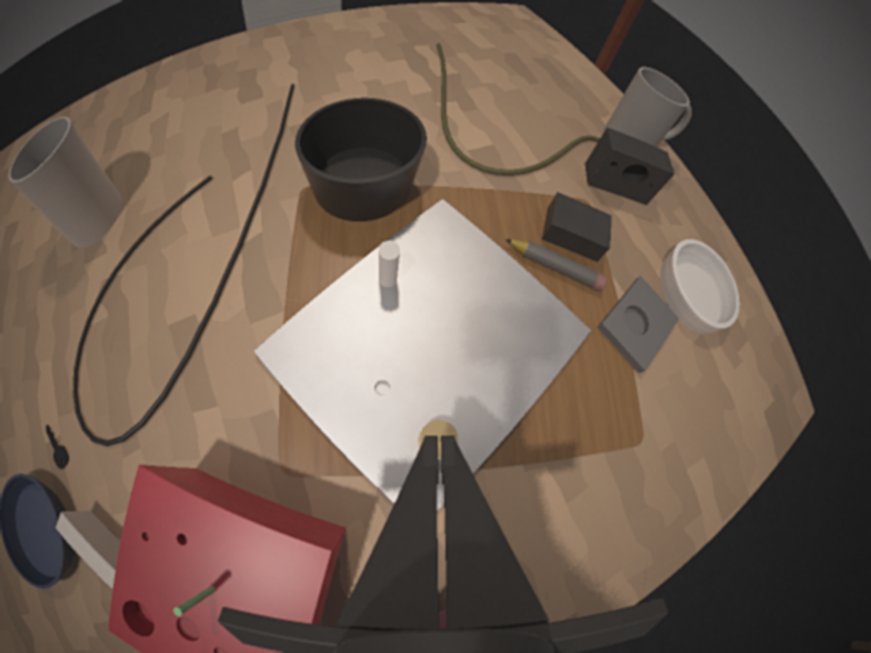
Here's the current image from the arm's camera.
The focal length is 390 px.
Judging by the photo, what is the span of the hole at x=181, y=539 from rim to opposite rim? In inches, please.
0.3
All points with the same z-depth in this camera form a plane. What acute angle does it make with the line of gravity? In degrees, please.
68
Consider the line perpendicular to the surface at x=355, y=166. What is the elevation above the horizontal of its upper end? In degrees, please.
90
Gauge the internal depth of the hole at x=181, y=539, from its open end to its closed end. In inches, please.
0.3
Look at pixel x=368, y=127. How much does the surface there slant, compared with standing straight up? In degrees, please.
8
